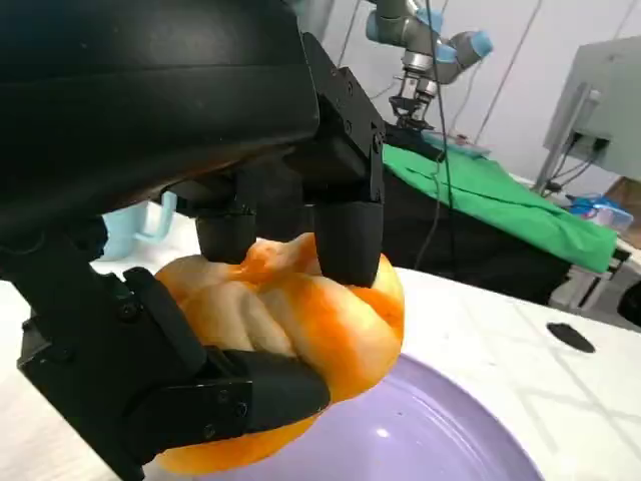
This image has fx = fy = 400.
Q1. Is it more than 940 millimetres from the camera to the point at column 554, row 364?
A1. no

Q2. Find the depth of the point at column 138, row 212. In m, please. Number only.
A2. 0.362

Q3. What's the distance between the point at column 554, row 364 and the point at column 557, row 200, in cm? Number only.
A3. 112.4

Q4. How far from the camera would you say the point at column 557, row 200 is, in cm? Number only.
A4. 135.8

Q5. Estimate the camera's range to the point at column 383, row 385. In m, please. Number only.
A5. 0.291

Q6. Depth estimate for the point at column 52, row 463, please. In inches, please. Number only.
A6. 7.4

